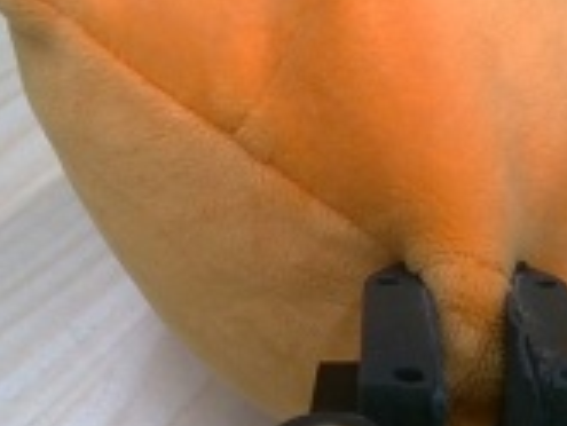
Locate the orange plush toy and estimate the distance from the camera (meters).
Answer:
(390, 97), 0.091 meters

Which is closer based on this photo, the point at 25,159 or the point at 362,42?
the point at 362,42

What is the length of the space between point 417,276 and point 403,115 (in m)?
0.021

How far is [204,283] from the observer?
11.6cm

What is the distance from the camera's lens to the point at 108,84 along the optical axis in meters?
0.104

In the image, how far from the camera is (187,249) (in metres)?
0.112

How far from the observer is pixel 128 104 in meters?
0.103

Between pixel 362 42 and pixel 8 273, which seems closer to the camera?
pixel 362 42

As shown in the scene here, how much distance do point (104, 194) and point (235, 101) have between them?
28 mm

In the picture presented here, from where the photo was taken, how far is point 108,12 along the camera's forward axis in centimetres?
10.3

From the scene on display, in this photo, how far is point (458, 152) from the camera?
0.300 ft

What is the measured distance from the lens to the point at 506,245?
0.095m

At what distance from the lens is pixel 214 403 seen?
0.176m

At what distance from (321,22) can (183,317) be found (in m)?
0.053

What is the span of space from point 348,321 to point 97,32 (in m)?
0.051

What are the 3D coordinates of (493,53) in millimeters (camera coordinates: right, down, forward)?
(26, -20, 93)

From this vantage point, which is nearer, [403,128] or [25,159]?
[403,128]

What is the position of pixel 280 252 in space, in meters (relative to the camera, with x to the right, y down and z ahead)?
(0.000, 0.006, 0.105)
